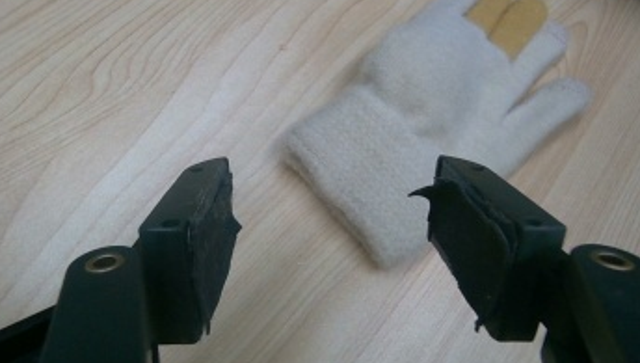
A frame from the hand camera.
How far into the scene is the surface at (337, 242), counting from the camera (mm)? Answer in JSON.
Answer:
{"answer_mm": 176}
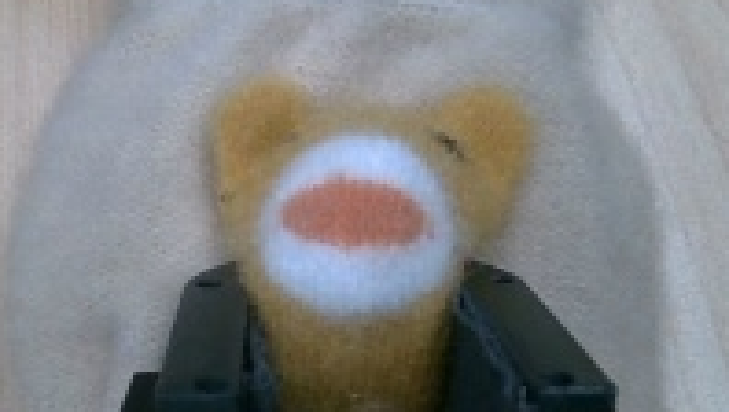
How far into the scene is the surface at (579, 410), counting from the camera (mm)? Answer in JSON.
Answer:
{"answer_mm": 65}
